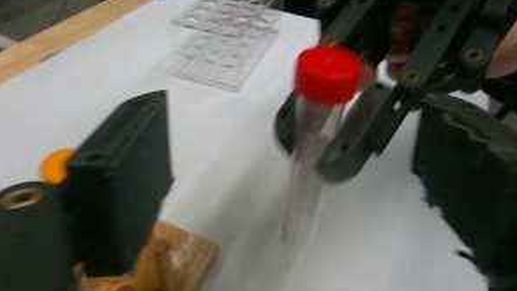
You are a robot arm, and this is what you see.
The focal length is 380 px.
<question>How far should the jaws open to grab the cap at pixel (329,66)?
A. 1.5 inches
B. 2.9 inches
C. 0.8 inches</question>
<answer>C</answer>
